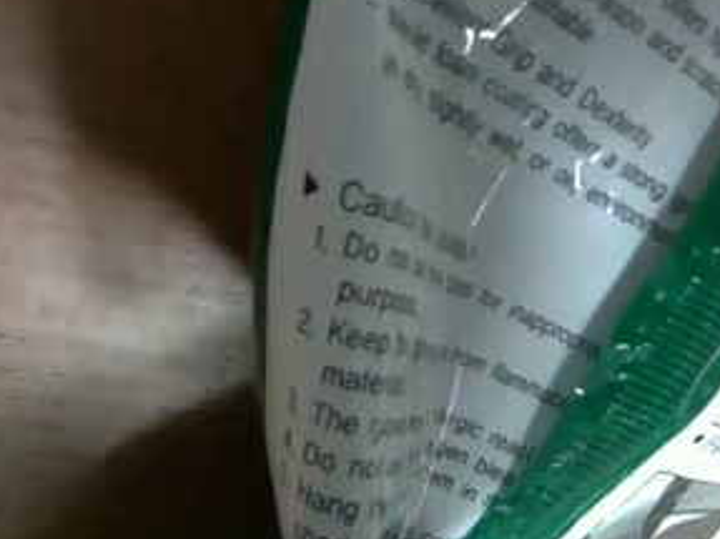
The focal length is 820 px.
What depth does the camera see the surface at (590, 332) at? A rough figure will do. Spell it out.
one hundred twenty-two millimetres
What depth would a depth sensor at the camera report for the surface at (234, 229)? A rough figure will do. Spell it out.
one hundred fourteen millimetres
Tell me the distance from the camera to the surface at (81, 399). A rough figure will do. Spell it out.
one hundred twenty-one millimetres
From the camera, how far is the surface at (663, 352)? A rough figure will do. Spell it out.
one hundred twenty-six millimetres
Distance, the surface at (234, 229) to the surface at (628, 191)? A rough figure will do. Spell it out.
fifty-six millimetres
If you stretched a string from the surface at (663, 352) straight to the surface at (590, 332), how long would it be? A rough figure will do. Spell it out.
thirteen millimetres
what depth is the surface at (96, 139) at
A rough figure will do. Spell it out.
one hundred seven millimetres
